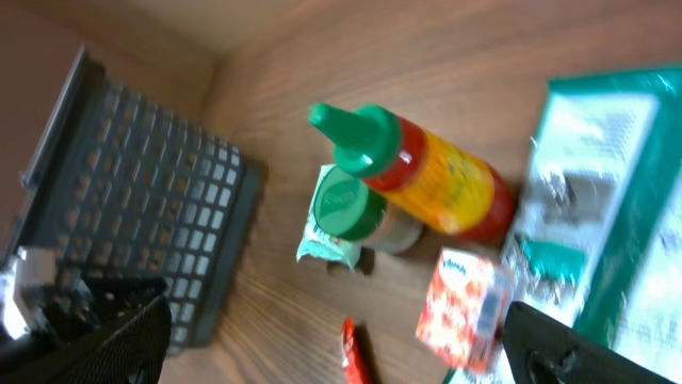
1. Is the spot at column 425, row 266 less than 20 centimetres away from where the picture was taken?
no
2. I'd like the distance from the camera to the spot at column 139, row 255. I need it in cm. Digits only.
45.2
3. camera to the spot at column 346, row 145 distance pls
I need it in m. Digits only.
0.179
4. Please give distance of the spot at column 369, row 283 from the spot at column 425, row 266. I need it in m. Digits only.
0.067
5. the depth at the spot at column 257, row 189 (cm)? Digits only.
57.4
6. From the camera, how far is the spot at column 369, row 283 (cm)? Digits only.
34.9
